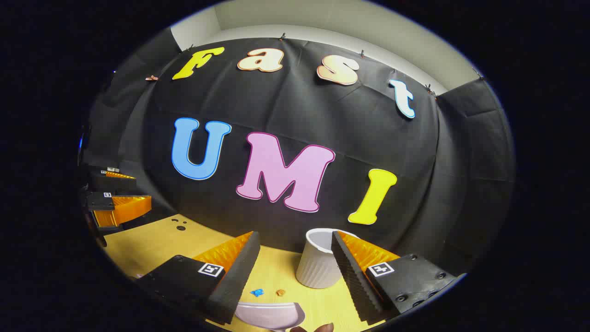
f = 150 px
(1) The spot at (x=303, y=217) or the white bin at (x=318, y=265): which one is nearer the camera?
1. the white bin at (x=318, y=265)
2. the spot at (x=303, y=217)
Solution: 1.
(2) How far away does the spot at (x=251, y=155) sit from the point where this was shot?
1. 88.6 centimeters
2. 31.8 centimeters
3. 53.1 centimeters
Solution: 3.
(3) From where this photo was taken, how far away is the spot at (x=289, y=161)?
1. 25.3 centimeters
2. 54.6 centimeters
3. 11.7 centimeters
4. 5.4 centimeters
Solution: 2.
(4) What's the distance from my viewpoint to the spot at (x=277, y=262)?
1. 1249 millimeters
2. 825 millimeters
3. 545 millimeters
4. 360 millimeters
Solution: 3.
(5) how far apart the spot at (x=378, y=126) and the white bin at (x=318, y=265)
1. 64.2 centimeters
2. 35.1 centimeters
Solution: 1.
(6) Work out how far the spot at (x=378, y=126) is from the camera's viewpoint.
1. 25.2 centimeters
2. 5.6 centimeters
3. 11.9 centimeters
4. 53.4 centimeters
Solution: 4.
